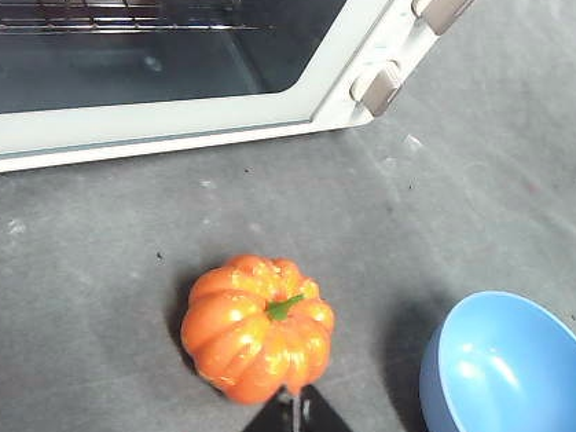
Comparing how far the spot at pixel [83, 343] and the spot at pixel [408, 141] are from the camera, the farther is the spot at pixel [408, 141].
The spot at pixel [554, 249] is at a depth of 54.8 cm.
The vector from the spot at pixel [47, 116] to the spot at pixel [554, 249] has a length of 42.9 cm.
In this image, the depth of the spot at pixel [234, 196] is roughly 42.7 cm.
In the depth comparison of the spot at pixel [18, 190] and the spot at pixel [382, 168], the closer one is the spot at pixel [18, 190].
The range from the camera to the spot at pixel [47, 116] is 32.5 cm.
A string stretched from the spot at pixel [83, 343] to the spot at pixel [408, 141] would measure 33.0 cm.
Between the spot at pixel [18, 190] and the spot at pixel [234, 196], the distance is 13.4 cm.
